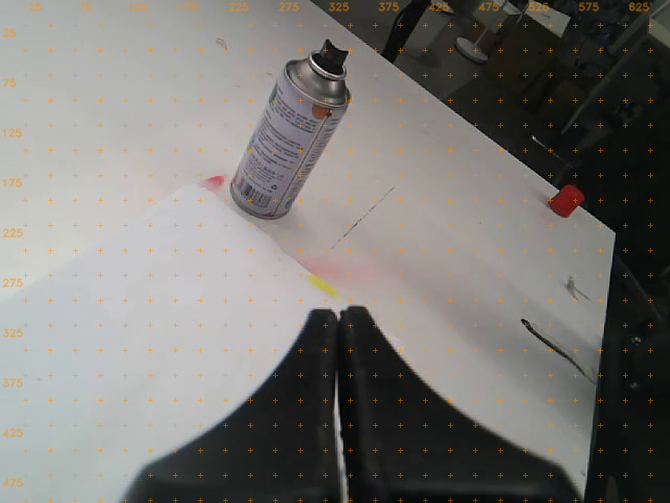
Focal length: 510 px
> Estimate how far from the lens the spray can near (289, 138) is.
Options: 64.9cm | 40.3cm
40.3cm
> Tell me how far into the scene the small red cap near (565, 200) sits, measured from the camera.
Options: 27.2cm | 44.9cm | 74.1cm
74.1cm
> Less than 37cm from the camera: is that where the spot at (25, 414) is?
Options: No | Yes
Yes
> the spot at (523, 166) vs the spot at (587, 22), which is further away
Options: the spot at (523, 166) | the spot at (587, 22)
the spot at (587, 22)
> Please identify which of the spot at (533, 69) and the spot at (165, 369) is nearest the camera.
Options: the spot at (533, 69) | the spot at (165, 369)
the spot at (165, 369)
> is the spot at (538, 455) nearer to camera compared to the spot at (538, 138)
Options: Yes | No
Yes
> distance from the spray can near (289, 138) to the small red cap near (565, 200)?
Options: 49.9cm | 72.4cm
49.9cm
